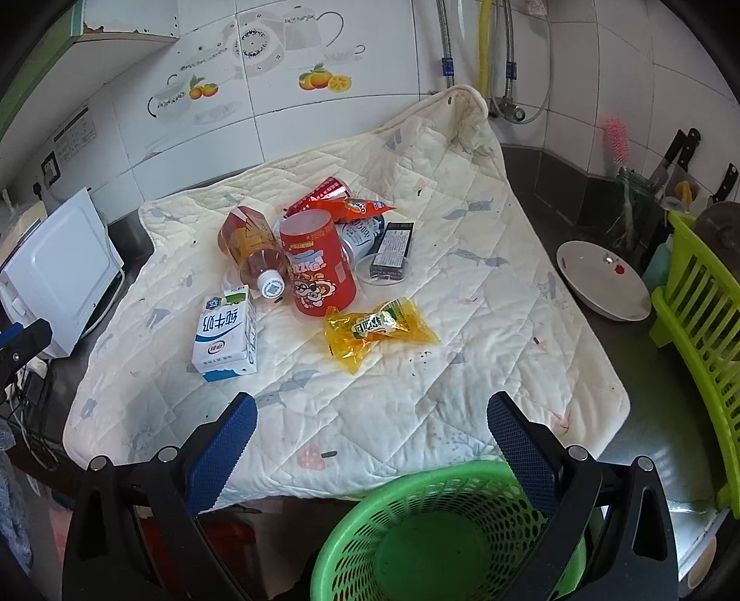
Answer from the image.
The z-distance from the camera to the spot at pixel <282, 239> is 27 cm.
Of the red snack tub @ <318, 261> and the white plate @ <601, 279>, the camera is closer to the red snack tub.
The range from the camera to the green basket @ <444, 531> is 35 cm.
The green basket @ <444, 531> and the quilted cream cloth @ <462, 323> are 34 cm apart.
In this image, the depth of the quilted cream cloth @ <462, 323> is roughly 31 cm.
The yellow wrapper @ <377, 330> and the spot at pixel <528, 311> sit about 20 cm from each other.
